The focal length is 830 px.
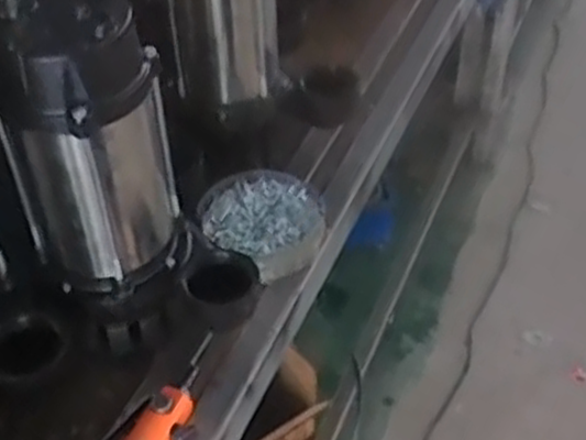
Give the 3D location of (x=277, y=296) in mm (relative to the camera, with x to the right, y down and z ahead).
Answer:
(-16, 80, 875)

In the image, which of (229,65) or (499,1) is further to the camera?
(499,1)

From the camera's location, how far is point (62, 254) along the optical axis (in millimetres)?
750

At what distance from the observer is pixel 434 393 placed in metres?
1.843

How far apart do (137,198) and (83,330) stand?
0.154 m

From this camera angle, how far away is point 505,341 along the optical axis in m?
1.912

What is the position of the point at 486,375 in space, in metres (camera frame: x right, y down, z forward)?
(0.425, 0.342, 1.852)

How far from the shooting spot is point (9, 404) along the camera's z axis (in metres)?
0.768

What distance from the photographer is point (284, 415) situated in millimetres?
1486

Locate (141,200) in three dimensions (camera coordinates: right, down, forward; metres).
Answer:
(-0.137, -0.017, 0.748)

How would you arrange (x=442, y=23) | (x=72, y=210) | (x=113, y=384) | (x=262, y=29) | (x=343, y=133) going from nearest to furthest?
(x=72, y=210) < (x=113, y=384) < (x=262, y=29) < (x=343, y=133) < (x=442, y=23)

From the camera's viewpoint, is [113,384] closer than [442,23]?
Yes

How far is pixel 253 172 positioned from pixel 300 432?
63.1 cm

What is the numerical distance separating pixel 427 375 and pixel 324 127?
3.169ft

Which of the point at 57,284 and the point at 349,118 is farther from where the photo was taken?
the point at 349,118

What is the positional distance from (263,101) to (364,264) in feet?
3.918

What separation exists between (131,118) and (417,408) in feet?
4.268

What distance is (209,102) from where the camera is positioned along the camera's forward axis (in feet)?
3.101

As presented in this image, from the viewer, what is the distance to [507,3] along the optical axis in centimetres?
202.4

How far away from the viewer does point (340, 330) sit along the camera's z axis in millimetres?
1947

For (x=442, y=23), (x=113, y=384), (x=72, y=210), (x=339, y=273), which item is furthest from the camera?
(x=339, y=273)

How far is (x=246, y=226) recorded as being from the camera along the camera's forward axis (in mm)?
933

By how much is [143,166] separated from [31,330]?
0.582 feet
